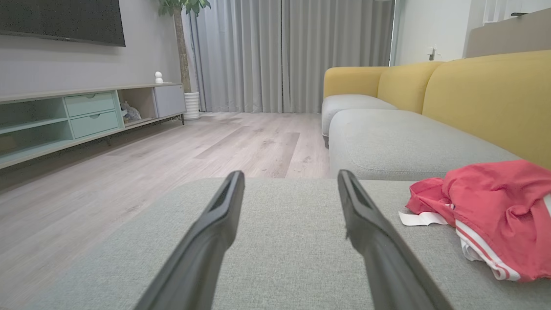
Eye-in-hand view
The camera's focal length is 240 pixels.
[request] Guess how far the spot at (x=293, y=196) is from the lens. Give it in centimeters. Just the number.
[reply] 41.6
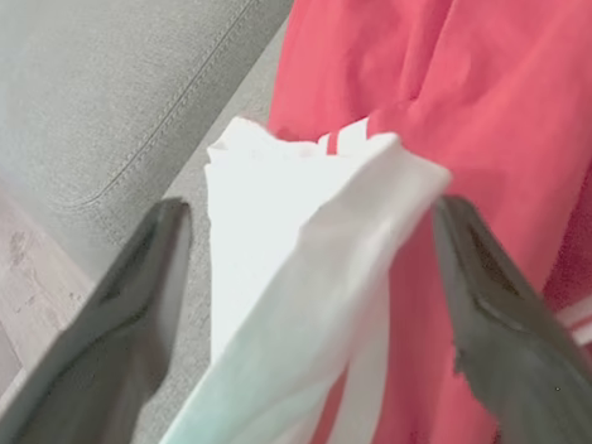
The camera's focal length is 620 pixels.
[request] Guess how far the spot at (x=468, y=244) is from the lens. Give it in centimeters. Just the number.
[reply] 9.1
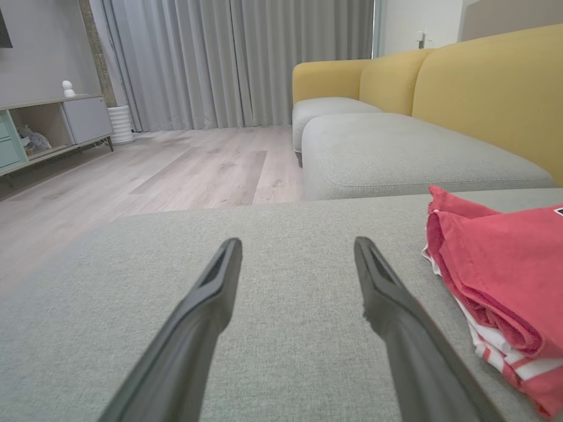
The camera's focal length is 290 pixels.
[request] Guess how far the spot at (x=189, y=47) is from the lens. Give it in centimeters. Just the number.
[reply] 330.3
